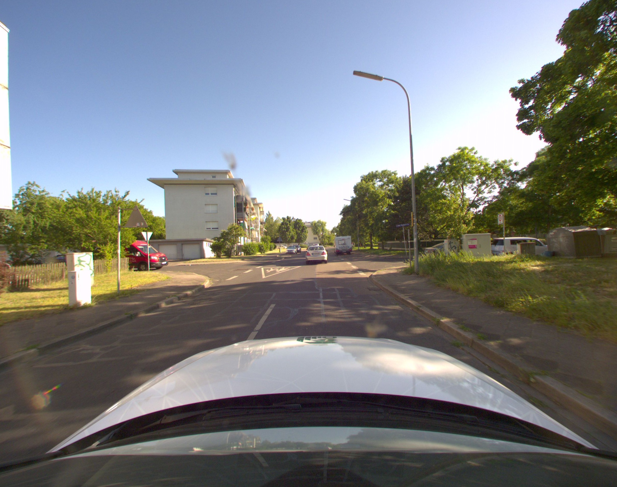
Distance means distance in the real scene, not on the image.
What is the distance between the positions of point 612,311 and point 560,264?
7.35 metres

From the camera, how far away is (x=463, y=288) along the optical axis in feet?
21.8

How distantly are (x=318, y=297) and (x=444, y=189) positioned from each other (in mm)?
27921

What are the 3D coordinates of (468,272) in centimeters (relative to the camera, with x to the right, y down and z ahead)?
(546, 99, 821)

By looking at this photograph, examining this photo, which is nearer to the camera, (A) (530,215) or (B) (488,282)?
(B) (488,282)

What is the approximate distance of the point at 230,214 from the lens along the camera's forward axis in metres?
40.3

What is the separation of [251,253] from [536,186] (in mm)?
33065

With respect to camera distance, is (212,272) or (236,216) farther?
(236,216)

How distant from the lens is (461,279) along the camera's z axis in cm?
759

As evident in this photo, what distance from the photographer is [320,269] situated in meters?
15.0

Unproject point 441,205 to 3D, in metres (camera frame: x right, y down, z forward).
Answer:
(7.95, -2.22, 14.45)

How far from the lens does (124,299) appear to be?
7.90 meters

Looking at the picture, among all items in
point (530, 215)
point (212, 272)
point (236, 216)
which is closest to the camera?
point (212, 272)

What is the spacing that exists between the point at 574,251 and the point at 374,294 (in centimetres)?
1305

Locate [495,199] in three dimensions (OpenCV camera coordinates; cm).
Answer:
(1867, -430, 2402)

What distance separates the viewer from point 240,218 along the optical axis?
41.3 meters

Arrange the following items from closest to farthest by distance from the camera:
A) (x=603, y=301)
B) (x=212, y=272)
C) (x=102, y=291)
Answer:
(x=603, y=301) → (x=102, y=291) → (x=212, y=272)

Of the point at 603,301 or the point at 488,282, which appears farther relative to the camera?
the point at 488,282

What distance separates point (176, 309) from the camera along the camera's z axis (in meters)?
6.74

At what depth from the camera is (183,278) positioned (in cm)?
1332

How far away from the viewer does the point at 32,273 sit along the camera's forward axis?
32.5ft

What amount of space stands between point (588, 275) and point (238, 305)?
10.0 meters

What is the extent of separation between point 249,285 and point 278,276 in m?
2.44
